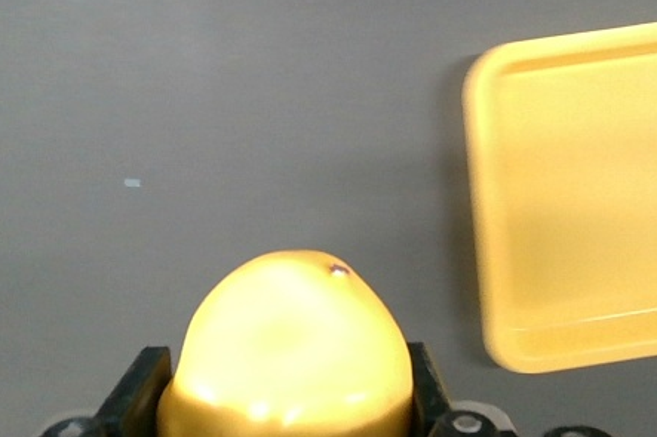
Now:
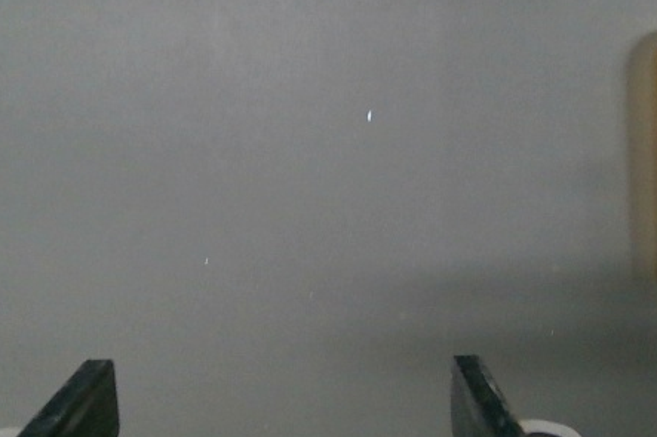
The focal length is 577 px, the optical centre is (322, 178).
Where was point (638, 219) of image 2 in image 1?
[462, 276]
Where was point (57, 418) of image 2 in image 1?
on the gripper
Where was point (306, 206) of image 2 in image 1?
[68, 294]
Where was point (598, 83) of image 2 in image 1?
[404, 122]
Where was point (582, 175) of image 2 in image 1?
[394, 231]
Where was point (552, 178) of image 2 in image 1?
[359, 237]
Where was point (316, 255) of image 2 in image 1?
[90, 348]
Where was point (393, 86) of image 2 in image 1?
[155, 143]
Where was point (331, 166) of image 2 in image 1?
[92, 245]
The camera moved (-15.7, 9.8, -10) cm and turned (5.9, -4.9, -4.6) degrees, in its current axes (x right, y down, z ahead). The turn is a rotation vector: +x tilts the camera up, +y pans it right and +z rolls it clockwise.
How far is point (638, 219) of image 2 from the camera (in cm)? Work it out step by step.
Same point in image 1: (462, 276)
Lens distortion: small
With the camera's turn undone = (462, 276) rotated by (-5.9, 4.9, 4.6) degrees = (508, 355)
Disparity in y = 355 − 219 = 136 px
Pixels from centre = 355 − 178 = 177 px
Depth = (focal length × move down − pixels from centre × move ahead) / disparity = (577 × 9.8 − 177 × (-10)) / 136 = (5654.6 − (-1770)) / 136 = 7424.6 / 136 = 54.6 cm
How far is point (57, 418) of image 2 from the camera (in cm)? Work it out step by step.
Same point in image 1: it moves with the camera, so can't triangulate
Estimated depth ≈ 12.0 cm
